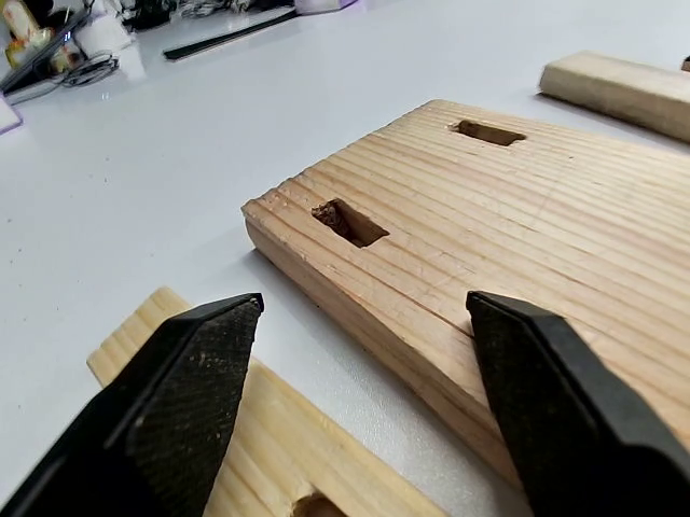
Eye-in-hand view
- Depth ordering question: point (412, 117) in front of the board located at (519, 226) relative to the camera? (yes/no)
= No
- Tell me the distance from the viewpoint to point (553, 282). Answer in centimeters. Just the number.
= 10.3
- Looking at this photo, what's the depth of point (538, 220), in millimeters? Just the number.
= 123
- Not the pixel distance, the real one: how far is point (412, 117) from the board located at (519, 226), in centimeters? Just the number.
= 11.5
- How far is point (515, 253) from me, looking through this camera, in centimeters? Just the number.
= 11.3
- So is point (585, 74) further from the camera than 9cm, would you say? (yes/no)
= Yes
